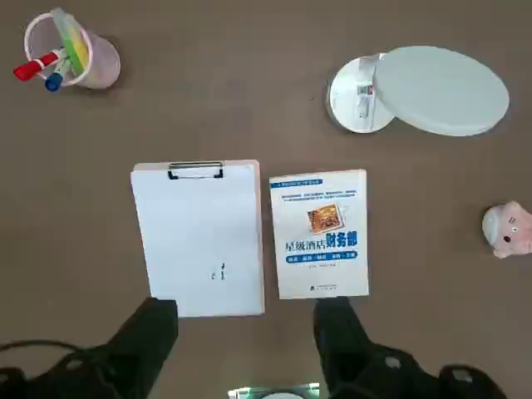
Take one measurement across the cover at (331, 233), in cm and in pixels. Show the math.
Real span ≈ 16.9 cm
Opposite edges: (275, 237), (367, 232)
Span in pixels = √((367 - 275)² + (237 - 232)²) = 92 px
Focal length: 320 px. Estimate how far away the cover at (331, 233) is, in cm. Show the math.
Distance from the camera = focal length × real span / span in pixels = 320 × 16.9 / 92 = 58.8 cm
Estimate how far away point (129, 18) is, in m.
0.507
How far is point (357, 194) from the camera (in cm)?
56.9
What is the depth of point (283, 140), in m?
0.558
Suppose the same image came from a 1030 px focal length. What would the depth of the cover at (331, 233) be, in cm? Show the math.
Distance from the camera = focal length × real span / span in pixels = 1030 × 16.9 / 92 = 189.2 cm
